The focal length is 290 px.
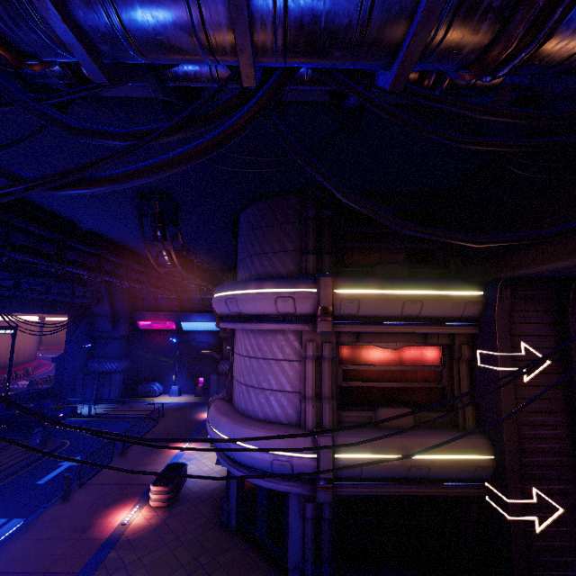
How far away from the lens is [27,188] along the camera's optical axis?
10.7ft

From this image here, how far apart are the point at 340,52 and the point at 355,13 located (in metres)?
0.37

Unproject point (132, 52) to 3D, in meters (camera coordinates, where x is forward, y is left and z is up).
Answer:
(2.84, 1.53, 2.32)

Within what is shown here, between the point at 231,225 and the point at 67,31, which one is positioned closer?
the point at 67,31

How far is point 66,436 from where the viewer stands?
20047 millimetres

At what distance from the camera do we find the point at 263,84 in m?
3.67

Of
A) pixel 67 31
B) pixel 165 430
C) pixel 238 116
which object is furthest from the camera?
pixel 165 430

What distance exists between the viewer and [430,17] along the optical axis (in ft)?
7.54

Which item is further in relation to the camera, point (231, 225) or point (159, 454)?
point (159, 454)

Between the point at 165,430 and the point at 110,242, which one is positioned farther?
the point at 165,430

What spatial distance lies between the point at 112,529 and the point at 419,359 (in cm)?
1310

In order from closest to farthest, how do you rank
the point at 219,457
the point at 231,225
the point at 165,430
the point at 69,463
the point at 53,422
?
the point at 53,422
the point at 219,457
the point at 231,225
the point at 69,463
the point at 165,430

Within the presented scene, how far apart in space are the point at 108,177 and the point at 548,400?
1156cm

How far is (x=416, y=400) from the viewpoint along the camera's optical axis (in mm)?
9523

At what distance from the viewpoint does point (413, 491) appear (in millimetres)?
8336

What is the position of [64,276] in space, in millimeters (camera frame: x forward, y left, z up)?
(25531, 19827, 997)

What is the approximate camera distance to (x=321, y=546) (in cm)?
867

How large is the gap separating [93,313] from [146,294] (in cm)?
513

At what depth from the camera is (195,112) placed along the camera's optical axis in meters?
3.26

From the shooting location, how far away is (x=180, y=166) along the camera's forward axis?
3.35 m

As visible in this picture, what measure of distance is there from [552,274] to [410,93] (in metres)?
7.10

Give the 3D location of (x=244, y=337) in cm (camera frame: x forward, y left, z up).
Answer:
(1059, 161, -180)

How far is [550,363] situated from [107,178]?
37.4 ft
